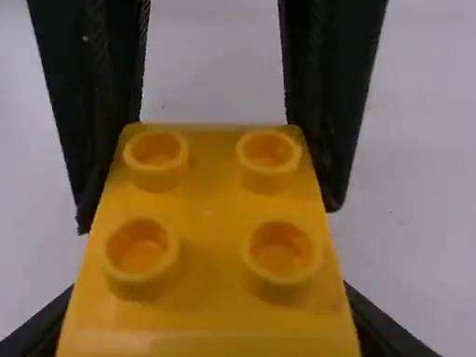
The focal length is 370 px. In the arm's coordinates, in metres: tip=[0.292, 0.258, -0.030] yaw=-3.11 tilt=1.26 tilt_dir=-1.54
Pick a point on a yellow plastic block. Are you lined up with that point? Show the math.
Yellow plastic block: at (210, 281)
Where the gripper would land if lowered straight down: (212, 298)
Error right in the picture ≈ -0.001 m
Error up in the picture ≈ -0.020 m (as if seen from straight overhead; perspective puts the point's pixel above the landing spot)
Picture right, in the arm's axes = (cos(yaw), sin(yaw)) = (cos(-3.11), sin(-3.11)) = (-1.000, -0.032)
Picture up, in the arm's axes = (-sin(yaw), cos(yaw)) = (0.032, -1.000)
Move = error right * picture right + error up * picture up = -0.001 * (-1.000, -0.032) + (-0.020) * (0.032, -1.000) = (0.000, 0.020) m
Goal = tip + move = (0.292, 0.258) + (0.000, 0.020) = (0.292, 0.278) m
Length of the move = sqrt(0.000^2 + 0.020^2) = 0.02000 m
Lined up (within 0.02 m)? 0.02000 >= 0.02, so no
